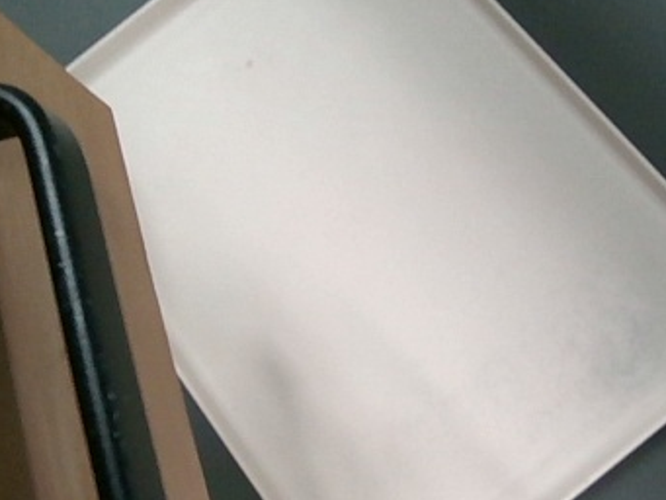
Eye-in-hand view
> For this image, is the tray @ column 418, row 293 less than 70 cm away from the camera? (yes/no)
yes
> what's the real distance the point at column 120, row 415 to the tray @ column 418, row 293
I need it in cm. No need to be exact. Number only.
29
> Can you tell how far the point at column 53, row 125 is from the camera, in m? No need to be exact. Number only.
0.15
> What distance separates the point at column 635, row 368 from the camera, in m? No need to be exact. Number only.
0.37
